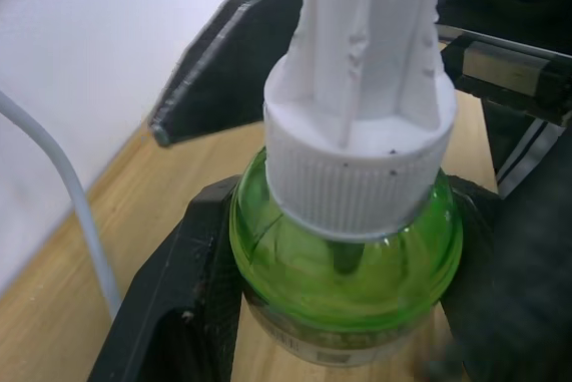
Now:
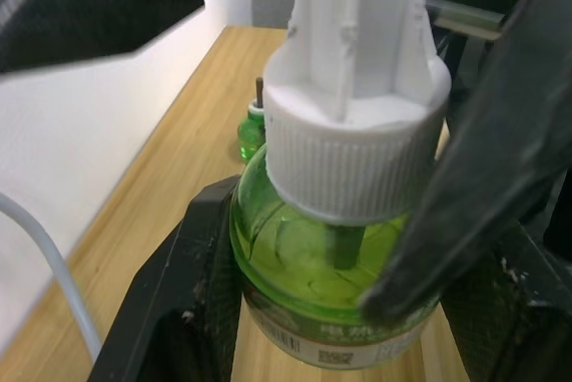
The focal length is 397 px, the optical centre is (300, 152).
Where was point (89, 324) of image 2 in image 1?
[103, 262]
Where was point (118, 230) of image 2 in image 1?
[140, 172]
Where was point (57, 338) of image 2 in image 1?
[70, 270]
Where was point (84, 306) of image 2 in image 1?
[100, 243]
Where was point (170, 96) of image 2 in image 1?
hidden
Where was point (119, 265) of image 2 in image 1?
[138, 207]
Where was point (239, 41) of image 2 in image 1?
out of view
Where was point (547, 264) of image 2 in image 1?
on the gripper
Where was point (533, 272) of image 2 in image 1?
on the gripper
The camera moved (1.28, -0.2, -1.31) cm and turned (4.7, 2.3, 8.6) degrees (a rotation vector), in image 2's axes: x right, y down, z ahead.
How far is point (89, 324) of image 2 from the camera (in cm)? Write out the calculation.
Match in image 1: (103, 262)
Lens distortion: small
Without the rotation = (103, 262) rotated by (-4.7, -2.3, -8.6) degrees = (99, 332)
Parallax in x = 99 − 89 = 10 px
Pixels from centre = 99 − 300 = -201 px
Depth = (focal length × move right − pixels from centre × move ahead) ÷ parallax = (397 × 1.28 − (-201) × (-1.31)) ÷ 10 = (508.16 − 263.31) ÷ 10 = 244.85 ÷ 10 = 24.5 cm
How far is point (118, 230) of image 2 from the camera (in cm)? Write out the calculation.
Match in image 1: (140, 172)
Lens distortion: small
Without the rotation = (140, 172) rotated by (-4.7, -2.3, -8.6) degrees = (127, 231)
Parallax in x = 127 − 118 = 9 px, too small to triangulate
Estimated depth ≈ 29.8 cm
